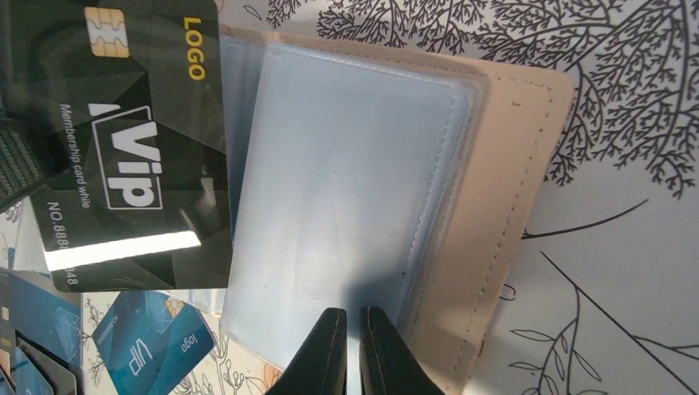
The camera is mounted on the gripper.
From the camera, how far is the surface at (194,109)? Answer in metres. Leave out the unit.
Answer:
0.097
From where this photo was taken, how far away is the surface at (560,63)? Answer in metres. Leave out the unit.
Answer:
0.078
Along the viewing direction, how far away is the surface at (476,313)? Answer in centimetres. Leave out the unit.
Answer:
8.6
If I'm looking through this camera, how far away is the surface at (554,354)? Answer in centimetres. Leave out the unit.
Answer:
8.2
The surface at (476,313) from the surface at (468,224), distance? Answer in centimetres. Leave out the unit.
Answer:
2.3
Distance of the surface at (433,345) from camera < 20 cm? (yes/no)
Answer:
yes
